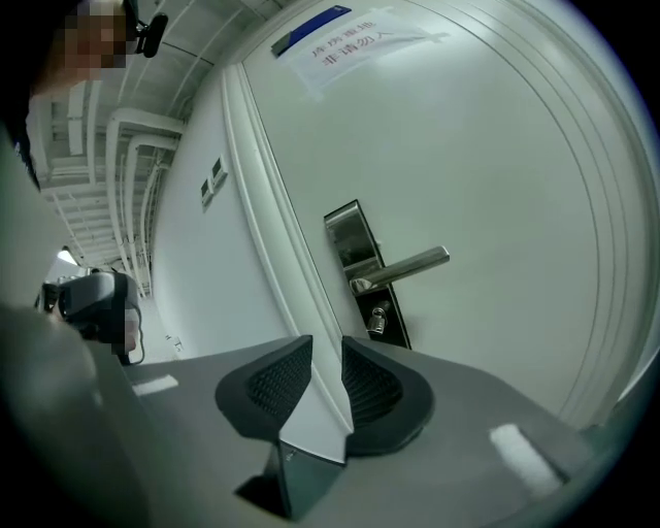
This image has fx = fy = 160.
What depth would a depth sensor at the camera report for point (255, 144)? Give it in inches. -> 12.8 in, roughly.
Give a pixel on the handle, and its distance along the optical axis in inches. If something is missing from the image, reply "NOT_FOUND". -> (407, 267), 7.2 in
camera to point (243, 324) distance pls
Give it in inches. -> Somewhere near 18.9 in.
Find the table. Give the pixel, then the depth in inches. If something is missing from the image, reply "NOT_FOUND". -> NOT_FOUND
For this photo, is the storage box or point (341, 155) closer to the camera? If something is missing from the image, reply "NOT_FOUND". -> NOT_FOUND
